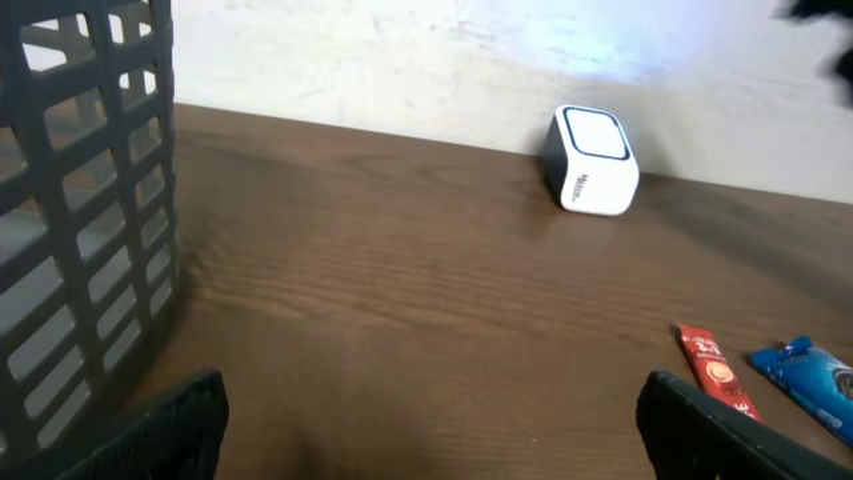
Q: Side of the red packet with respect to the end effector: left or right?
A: right
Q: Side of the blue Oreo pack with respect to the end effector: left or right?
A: right
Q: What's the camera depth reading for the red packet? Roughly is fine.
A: ~0.31 m
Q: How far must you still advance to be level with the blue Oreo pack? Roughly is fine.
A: ~0.17 m
